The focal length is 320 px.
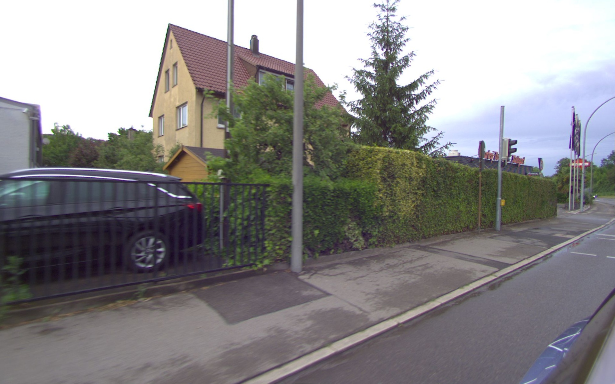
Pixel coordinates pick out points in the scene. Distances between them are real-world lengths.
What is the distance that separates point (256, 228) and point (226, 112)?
2.35m

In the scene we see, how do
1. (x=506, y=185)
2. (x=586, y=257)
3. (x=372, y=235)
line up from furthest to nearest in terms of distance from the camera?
(x=506, y=185) → (x=586, y=257) → (x=372, y=235)

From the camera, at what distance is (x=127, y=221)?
4435 mm

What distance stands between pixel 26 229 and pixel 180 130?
16.4m

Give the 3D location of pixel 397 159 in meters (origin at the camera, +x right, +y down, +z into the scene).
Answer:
(2.07, -0.61, 6.97)

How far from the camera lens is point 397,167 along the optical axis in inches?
275

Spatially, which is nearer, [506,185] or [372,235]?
[372,235]

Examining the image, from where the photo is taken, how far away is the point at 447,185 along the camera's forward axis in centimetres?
879

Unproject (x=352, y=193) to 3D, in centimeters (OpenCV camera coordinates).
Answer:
(95, 10, 618)

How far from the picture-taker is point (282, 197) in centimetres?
516

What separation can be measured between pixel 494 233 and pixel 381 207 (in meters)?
5.39

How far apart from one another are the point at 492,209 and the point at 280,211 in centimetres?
928

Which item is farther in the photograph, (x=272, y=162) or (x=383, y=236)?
(x=383, y=236)

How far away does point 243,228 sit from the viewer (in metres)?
5.64

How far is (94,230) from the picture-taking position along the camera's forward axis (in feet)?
13.8

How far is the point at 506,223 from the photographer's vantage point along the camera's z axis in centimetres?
1213

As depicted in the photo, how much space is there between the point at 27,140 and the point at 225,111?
20.1m

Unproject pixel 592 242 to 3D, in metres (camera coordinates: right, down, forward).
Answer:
(8.38, 1.50, 9.21)

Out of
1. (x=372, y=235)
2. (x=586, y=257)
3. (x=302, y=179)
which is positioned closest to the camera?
(x=302, y=179)

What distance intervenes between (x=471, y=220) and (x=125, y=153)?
13.5 metres

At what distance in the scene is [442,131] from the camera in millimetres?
13743

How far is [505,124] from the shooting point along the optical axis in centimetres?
1107
